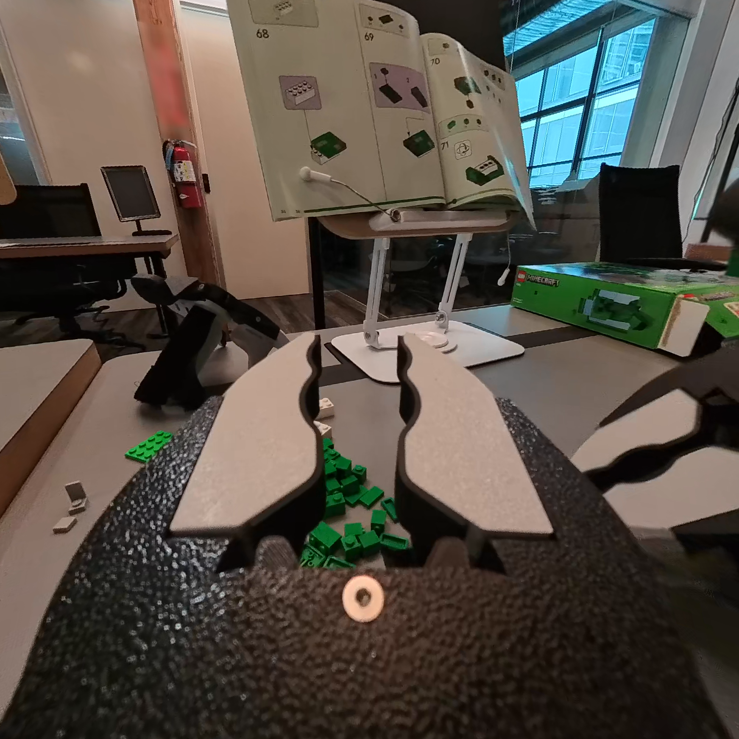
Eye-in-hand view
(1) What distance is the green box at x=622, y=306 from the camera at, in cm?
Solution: That's 48.3 cm.
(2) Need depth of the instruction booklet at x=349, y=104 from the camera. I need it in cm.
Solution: 29.5 cm, roughly.
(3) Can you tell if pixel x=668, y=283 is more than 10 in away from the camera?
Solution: Yes.
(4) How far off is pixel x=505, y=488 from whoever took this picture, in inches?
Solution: Looks like 2.8 in.
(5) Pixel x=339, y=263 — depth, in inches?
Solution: Roughly 157.4 in.
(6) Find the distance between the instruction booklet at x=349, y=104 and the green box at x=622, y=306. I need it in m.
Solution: I get 0.438 m.
